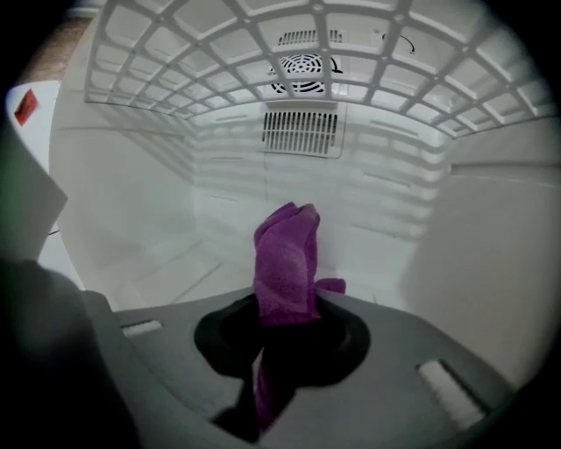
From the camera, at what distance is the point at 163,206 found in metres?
0.158

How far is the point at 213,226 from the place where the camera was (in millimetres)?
209

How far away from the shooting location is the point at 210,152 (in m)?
0.175

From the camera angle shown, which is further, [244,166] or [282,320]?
[244,166]

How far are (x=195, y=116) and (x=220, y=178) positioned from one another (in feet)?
0.348

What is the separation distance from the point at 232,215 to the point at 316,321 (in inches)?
6.73

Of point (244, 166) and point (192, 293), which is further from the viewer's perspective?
point (244, 166)

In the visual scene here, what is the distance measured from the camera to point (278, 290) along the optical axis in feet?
0.244

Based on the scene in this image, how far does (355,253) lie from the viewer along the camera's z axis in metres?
0.147

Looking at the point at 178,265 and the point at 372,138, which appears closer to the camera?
the point at 372,138

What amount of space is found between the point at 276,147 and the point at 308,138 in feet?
0.130

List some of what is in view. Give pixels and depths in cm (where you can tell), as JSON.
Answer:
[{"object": "purple cloth", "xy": [287, 259], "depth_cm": 8.5}, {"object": "vent", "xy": [300, 131], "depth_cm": 13.3}, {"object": "fan grille", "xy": [303, 63]}]

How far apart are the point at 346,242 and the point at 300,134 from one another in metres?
0.136

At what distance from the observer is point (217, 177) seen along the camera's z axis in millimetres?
183

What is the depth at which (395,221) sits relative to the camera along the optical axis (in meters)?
0.122

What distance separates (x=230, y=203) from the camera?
0.615 ft

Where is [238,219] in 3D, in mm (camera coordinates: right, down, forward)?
(-67, -4, 189)

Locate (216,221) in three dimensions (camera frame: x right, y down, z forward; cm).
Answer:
(-11.0, -0.2, 20.4)
